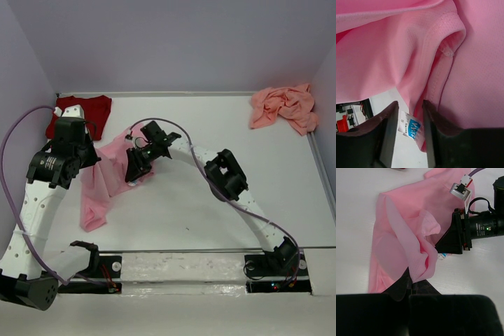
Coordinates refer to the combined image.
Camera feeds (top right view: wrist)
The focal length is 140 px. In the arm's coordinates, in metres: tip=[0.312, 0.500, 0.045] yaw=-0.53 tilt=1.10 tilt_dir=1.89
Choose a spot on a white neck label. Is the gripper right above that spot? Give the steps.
White neck label: at (412, 130)
Going straight down, the gripper lands at: (410, 102)
Offset right in the image ≈ 0.012 m
Offset up in the image ≈ -0.026 m
Image right, in the arm's axes = (cos(yaw), sin(yaw)) = (cos(-0.53), sin(-0.53)) = (0.863, -0.506)
Image up, in the arm's axes = (-sin(yaw), cos(yaw)) = (0.506, 0.863)
Move = offset right * image right + offset up * image up = 0.012 * (0.863, -0.506) + (-0.026) * (0.506, 0.863) = (-0.003, -0.029) m
Goal = tip + move = (0.312, 0.500) + (-0.003, -0.029) = (0.309, 0.471) m
Distance to move = sqrt((-0.003)^2 + (-0.029)^2) = 0.029 m
Lined up (within 0.02 m)? 0.029 >= 0.02, so no
